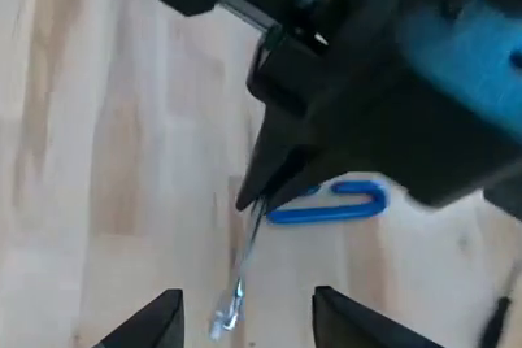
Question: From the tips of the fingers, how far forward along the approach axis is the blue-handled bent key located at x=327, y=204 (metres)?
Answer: 0.198 m.

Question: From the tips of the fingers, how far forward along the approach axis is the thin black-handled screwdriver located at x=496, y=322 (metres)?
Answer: 0.180 m.

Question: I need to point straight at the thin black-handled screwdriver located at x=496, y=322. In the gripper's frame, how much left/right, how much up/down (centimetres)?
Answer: Right 20.8 cm, down 12.2 cm.

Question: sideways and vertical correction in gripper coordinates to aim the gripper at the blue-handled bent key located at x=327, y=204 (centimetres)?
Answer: Right 7.3 cm, down 3.2 cm.

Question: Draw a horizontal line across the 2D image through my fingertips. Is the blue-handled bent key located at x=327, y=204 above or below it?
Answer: Above.

